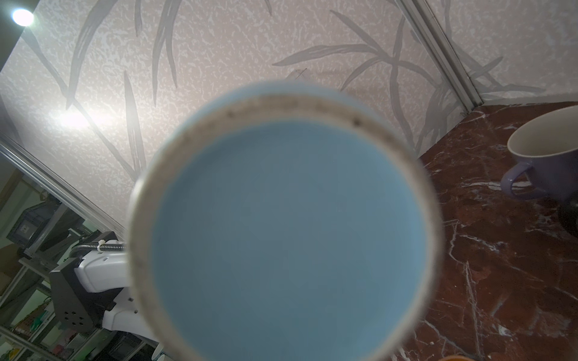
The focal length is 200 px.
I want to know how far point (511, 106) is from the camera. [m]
Approximately 0.449 meters
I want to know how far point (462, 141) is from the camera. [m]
Approximately 0.485 meters
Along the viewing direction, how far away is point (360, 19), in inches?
Approximately 20.7 inches
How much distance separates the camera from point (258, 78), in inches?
Approximately 22.0 inches
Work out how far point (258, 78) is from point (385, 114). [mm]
Approximately 376 millimeters
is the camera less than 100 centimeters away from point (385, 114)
Yes
